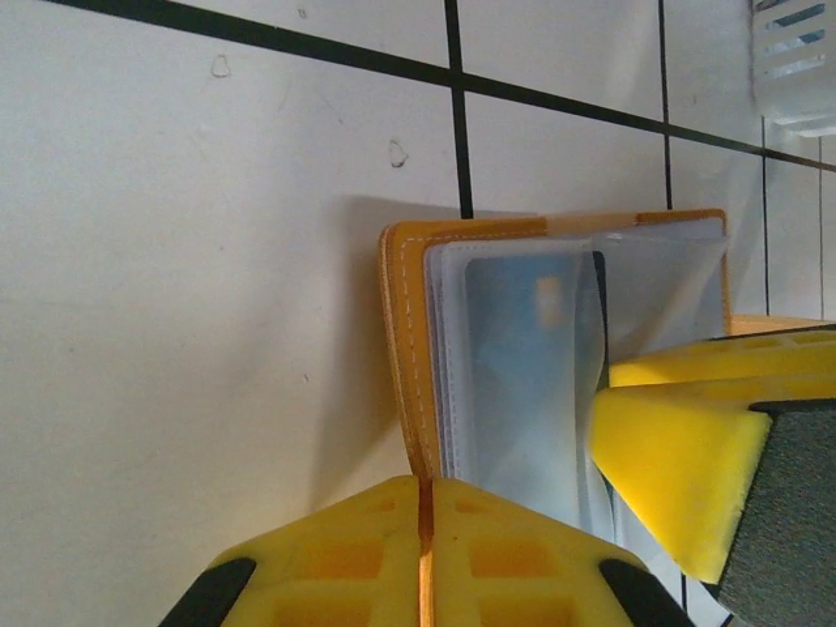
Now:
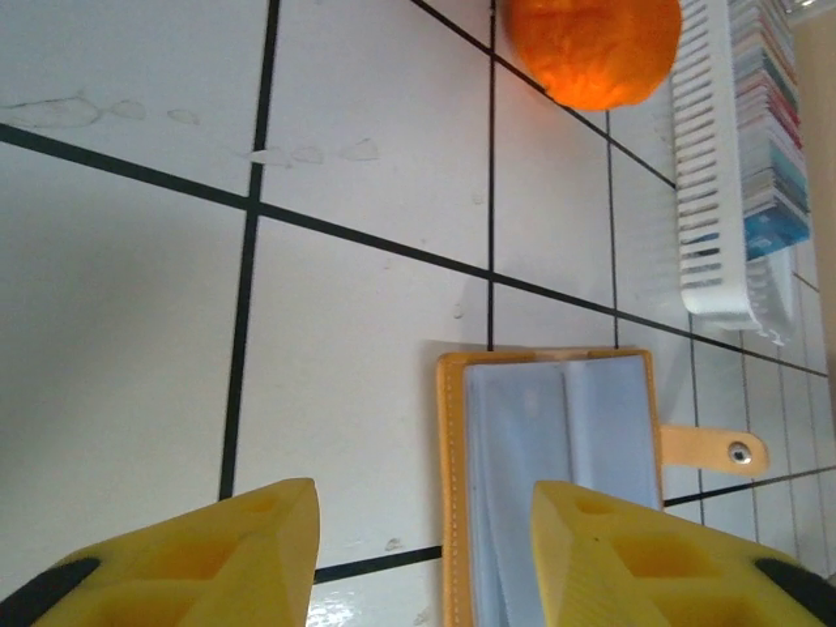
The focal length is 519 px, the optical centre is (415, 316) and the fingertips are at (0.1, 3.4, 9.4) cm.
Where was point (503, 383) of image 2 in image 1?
[496, 271]
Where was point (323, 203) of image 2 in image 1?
out of view
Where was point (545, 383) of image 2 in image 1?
[567, 269]
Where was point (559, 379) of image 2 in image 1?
[591, 261]
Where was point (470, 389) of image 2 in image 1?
[440, 284]
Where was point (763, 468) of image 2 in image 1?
out of view
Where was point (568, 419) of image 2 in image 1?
[607, 318]
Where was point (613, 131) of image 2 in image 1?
out of view
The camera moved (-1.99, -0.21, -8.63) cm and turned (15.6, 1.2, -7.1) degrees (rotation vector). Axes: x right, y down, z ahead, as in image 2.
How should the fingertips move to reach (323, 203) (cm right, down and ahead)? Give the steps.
Same point in image 1: out of view, so can't triangulate
Estimated depth ≈ 15.7 cm
Right of the camera = (x - centre x) * depth / focal length = (323 - 415) * 15.7 / 519 = -2.8 cm
Down from the camera = (y - centre y) * depth / focal length = (203 - 316) * 15.7 / 519 = -3.4 cm
From the fingertips = (right, down, depth) - fingertips = (-2.8, -3.4, 15.7) - (0.1, 3.4, 9.4) = (-2.9, -6.8, 6.3) cm
If I closed now, would that point be between the fingertips? no
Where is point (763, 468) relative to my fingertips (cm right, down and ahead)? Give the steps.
Same point in image 1: out of view, so can't triangulate
Estimated depth ≈ 24.6 cm
Right of the camera ≈ 16.7 cm
Down from the camera ≈ 7.3 cm
From the fingertips = (right, down, depth) - fingertips = (16.7, 7.3, 24.6) - (0.1, 3.4, 9.4) = (16.6, 3.9, 15.2) cm
If I closed now, would that point be between the fingertips? no
